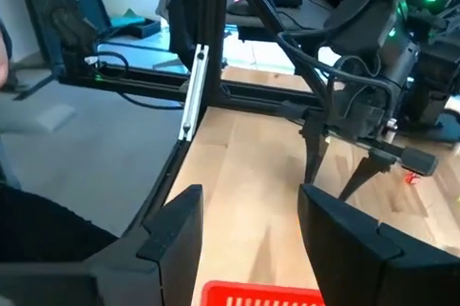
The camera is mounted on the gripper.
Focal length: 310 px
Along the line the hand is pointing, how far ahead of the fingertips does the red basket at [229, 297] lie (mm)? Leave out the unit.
80

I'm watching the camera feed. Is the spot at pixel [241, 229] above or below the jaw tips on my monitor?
below

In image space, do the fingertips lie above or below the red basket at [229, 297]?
above

